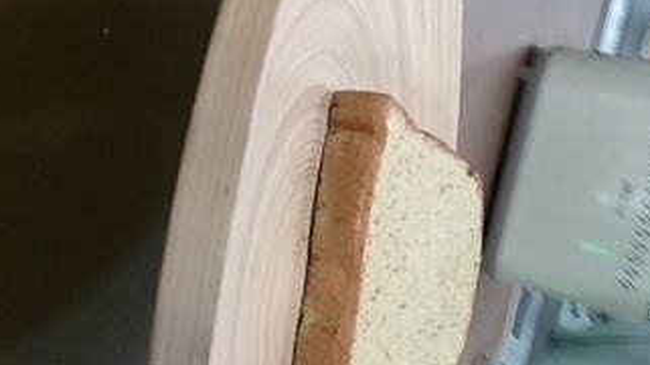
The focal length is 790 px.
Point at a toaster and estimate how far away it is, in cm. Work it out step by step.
Location: (598, 207)
Endpoints: (569, 298), (629, 60)
Apparent size = √((629 - 569)² + (298 - 60)²) = 245 px
Actual size ≈ 23.8 cm
Distance from the camera = focal length · actual size / apparent size = 790 · 23.8 / 245 = 76.7 cm
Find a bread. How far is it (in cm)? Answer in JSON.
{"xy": [385, 280], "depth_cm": 24.2}
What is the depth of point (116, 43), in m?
0.214
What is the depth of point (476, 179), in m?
0.303
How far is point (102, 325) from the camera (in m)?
0.242
